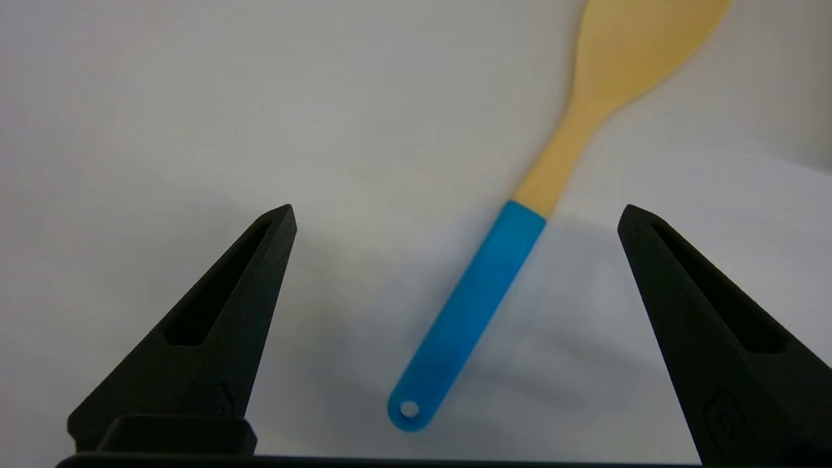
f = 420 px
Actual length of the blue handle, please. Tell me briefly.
Roughly 9.5cm.
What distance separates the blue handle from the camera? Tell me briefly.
Maybe 15.6cm.
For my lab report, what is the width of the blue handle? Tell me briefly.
Around 1.7cm, I'd say.
